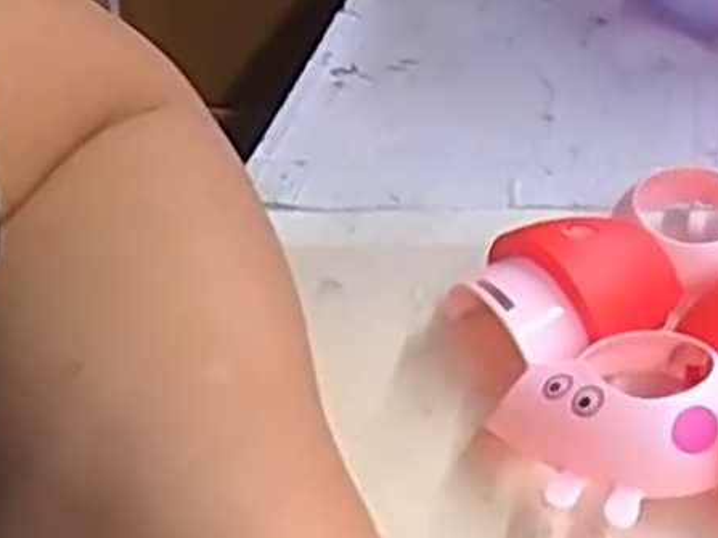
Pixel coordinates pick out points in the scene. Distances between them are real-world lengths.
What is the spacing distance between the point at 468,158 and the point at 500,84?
6.2 centimetres

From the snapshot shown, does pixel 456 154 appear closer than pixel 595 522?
No

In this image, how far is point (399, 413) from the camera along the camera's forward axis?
0.31 m

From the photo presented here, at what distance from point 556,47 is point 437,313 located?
19.3 cm

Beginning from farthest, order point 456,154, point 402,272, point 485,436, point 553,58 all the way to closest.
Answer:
point 553,58, point 456,154, point 402,272, point 485,436

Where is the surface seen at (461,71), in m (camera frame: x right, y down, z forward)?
(0.042, -0.081, 0.472)

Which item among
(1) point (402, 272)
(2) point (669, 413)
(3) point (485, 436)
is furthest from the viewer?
(1) point (402, 272)

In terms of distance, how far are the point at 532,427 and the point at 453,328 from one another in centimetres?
5.9

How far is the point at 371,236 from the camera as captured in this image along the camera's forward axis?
1.223 feet

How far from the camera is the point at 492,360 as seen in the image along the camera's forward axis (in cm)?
31.0

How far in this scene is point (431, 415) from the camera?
30.1 cm

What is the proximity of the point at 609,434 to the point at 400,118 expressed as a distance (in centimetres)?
21.6

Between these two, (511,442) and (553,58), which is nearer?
(511,442)

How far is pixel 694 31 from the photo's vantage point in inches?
18.47

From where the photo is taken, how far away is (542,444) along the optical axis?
267mm

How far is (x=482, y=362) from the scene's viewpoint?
1.021 feet

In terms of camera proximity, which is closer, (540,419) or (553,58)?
(540,419)

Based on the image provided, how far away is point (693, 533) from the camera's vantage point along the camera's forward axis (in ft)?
0.84

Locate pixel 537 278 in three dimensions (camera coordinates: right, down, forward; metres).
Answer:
(0.047, 0.003, 0.303)

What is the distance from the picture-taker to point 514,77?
46.1cm

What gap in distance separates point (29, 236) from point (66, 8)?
0.07 m

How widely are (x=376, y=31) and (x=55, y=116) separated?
252 millimetres

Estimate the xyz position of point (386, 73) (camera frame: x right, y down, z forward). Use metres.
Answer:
(0.011, -0.081, 0.477)
